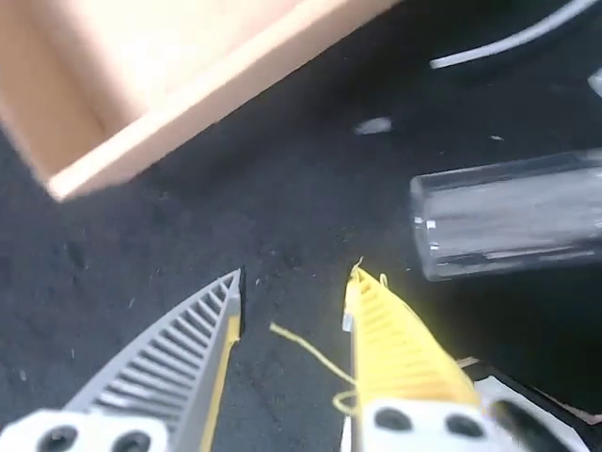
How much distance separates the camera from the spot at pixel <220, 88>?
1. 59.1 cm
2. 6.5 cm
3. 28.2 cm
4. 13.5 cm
4
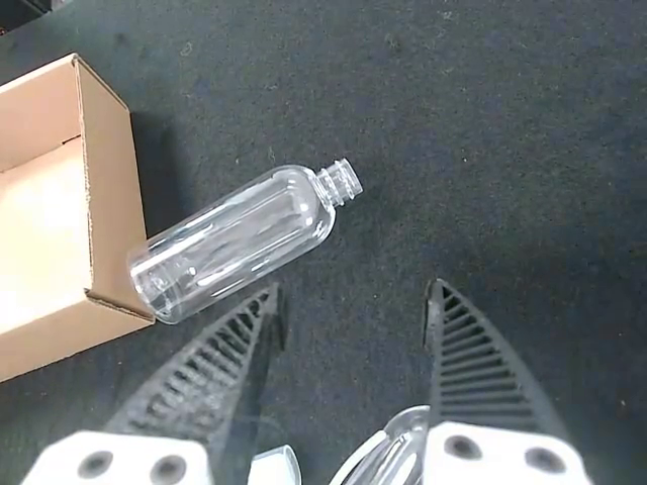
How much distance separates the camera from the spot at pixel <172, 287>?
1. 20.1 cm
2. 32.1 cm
1
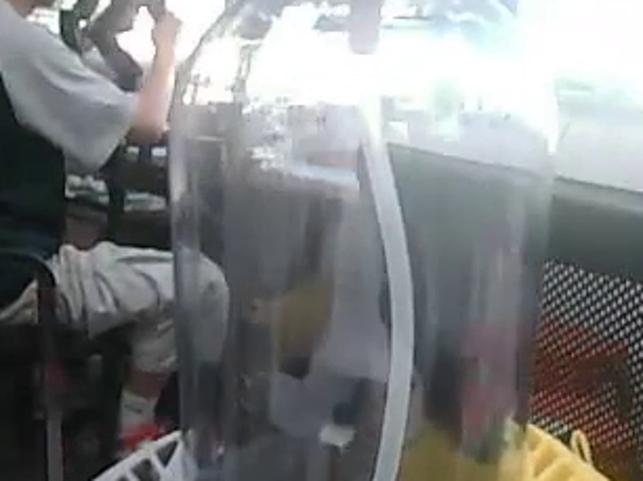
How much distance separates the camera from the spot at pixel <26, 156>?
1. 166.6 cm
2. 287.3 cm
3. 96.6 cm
1
